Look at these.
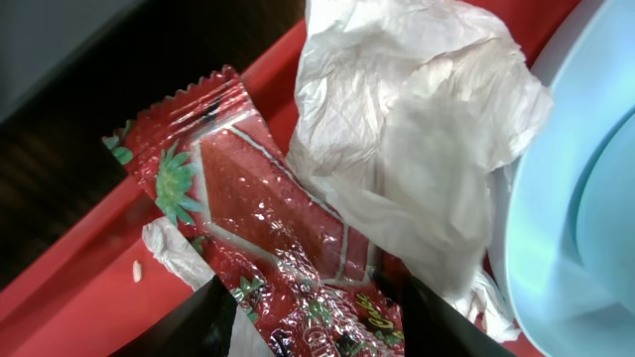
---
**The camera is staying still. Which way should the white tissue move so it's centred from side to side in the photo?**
left

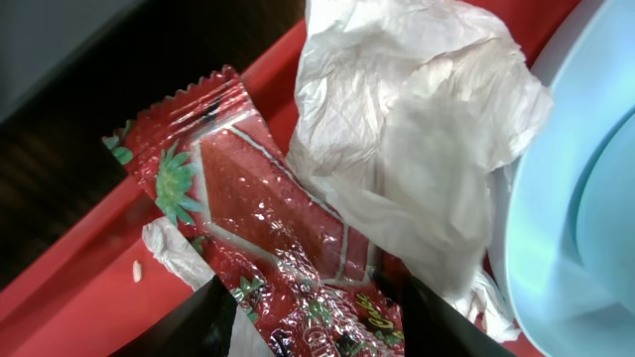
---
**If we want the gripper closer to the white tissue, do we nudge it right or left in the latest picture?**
right

